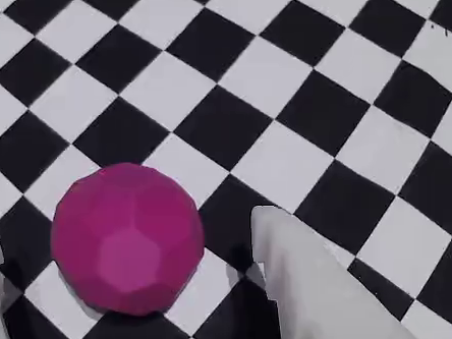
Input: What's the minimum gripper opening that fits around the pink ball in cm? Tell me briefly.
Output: Looks like 3 centimetres.
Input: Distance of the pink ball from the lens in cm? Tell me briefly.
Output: About 11 centimetres from the camera.
